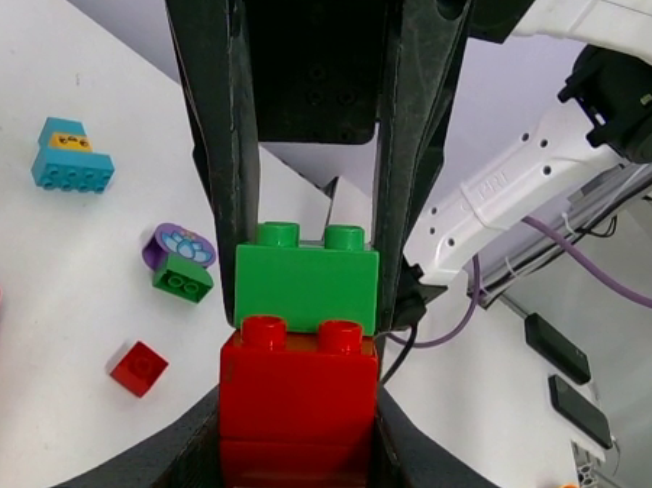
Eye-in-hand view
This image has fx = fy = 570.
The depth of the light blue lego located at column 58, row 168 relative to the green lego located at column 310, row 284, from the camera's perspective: farther.
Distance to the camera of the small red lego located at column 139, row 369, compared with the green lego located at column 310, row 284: farther.
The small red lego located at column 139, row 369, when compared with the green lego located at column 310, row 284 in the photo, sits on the left.
